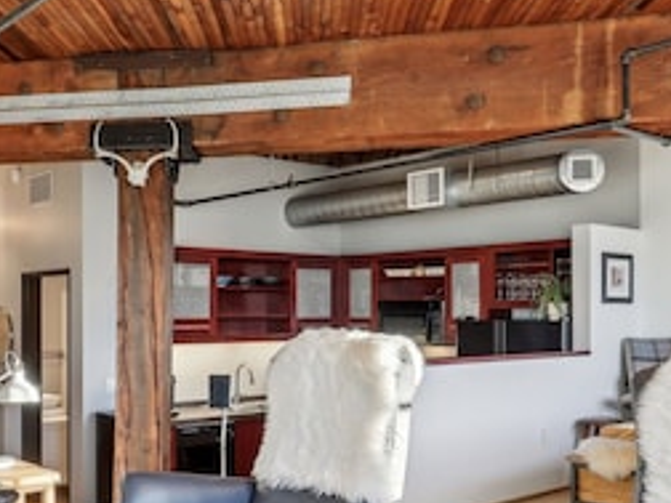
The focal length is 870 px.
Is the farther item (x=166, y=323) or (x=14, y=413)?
(x=14, y=413)

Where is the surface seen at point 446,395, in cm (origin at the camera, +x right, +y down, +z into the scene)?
(69, 94, 579)

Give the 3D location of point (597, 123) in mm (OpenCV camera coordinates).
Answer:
(1244, -609, 4574)

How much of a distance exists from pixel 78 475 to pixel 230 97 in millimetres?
3624

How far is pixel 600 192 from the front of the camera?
8.47 m

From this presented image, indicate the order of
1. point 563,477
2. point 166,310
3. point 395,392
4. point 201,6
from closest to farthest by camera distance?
1. point 395,392
2. point 201,6
3. point 166,310
4. point 563,477

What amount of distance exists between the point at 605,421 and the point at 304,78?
4.25m

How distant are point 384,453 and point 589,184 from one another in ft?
15.1

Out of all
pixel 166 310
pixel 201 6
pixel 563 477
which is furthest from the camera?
pixel 563 477

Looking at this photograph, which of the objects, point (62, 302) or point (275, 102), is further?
point (62, 302)

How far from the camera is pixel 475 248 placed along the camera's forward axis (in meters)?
8.92

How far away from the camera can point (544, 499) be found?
21.8 feet

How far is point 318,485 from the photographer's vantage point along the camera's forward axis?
3.28m

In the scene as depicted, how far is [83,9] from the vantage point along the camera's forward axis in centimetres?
400

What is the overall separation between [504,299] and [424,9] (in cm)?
488

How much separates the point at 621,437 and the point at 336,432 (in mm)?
2317

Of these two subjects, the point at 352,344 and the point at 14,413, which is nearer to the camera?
the point at 352,344

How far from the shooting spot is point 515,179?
7.66 metres

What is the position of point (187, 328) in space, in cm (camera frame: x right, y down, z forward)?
(-140, 73, 804)

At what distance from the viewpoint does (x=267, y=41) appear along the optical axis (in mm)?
4605

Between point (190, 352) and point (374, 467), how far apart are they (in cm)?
520

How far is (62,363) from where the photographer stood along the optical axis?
298 inches

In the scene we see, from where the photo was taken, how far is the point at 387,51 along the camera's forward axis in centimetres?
465
